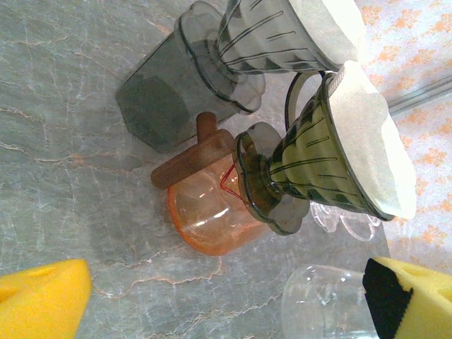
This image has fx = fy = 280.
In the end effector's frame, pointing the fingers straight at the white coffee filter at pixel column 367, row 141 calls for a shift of 7.5 centimetres right and 2.1 centimetres up.
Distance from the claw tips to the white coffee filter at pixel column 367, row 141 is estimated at 10.6 centimetres.
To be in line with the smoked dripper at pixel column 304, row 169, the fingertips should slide 5.0 centimetres right.
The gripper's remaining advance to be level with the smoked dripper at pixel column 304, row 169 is 9.4 centimetres.
